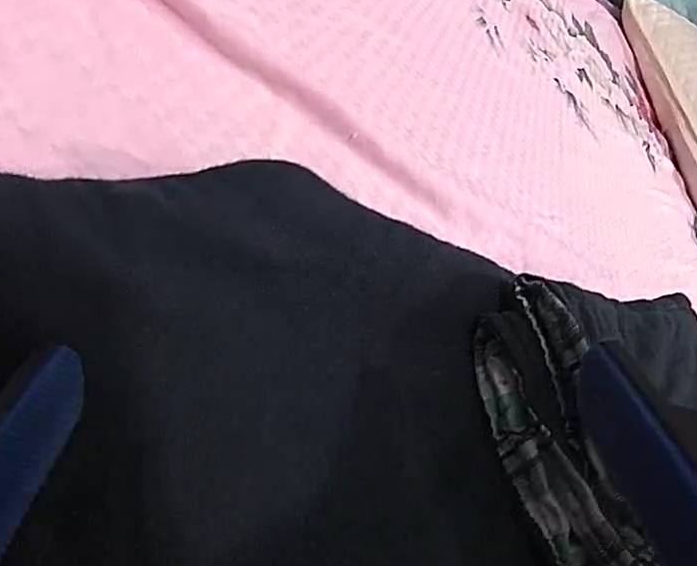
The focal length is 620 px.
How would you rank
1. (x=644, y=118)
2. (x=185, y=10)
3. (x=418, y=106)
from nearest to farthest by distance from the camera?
(x=185, y=10)
(x=418, y=106)
(x=644, y=118)

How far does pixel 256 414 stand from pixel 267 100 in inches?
5.08

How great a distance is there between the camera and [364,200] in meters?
0.230

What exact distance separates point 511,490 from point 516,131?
249mm

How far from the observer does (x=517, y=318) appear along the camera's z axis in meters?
0.186

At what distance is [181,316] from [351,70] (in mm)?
175

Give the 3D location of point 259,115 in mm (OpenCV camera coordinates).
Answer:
(-32, -60, 213)

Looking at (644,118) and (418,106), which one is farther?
(644,118)

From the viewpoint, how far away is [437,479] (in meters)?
0.160

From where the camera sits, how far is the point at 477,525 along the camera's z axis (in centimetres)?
15.9

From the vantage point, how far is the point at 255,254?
0.154 m

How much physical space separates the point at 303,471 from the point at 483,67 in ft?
1.039

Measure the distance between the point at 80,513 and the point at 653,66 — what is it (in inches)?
32.02

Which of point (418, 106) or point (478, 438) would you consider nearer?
point (478, 438)

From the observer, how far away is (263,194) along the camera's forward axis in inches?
6.32

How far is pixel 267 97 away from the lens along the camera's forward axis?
220mm

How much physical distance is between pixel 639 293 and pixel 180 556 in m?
0.343

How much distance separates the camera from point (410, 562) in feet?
0.462

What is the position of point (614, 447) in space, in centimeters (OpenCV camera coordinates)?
(4.6, 3.1, 9.9)

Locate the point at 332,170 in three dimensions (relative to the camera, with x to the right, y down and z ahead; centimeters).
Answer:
(-0.6, -4.2, 22.6)

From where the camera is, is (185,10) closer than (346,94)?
Yes

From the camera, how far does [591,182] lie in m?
0.407

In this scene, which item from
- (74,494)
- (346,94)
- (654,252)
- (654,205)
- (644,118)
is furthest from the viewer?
(644,118)
